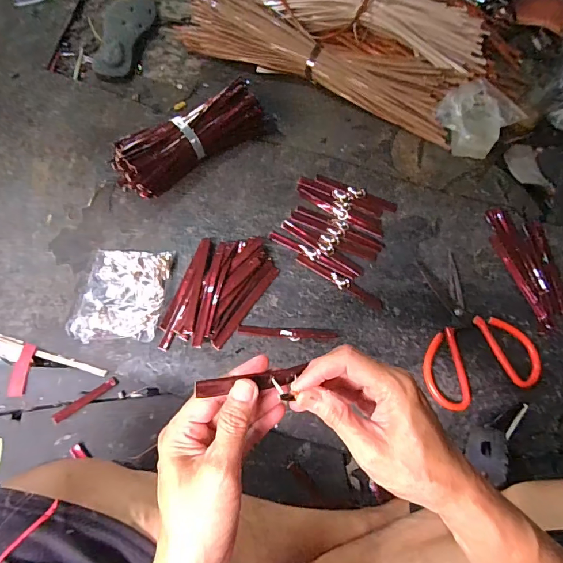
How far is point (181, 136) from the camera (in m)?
0.615
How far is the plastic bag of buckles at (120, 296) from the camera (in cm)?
57.4
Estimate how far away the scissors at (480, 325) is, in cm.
57.1
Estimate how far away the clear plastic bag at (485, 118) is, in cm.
70.3
